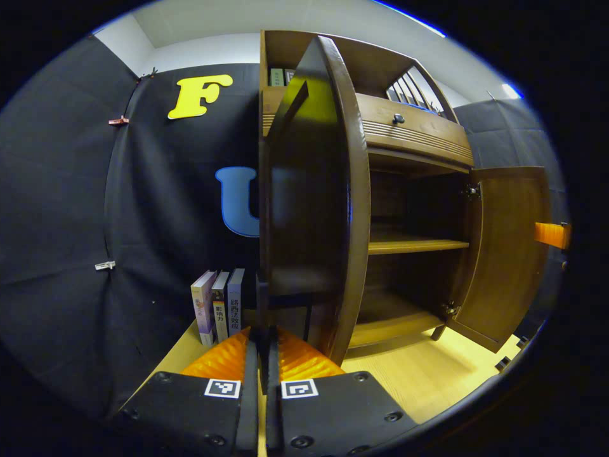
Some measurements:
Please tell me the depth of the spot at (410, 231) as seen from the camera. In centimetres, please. 69.2 cm.
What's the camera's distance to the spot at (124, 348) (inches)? 19.8 in, roughly.
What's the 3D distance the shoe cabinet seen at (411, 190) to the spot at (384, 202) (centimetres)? I'd say 14.1 cm.
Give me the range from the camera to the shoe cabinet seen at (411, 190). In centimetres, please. It's roughly 73.4 cm from the lens.
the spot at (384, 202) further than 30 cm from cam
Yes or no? Yes.
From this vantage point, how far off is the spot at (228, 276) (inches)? About 22.2 in from the camera.
